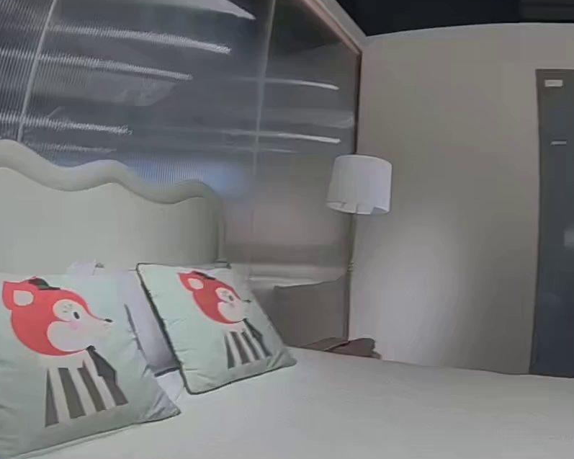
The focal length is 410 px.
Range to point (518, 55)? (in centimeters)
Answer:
~255 cm
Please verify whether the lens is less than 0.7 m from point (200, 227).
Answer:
no
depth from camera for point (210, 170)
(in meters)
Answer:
~1.86 m
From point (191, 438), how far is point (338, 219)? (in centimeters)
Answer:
~237 cm
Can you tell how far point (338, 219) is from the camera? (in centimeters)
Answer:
~295 cm
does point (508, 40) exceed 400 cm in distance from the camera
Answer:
no
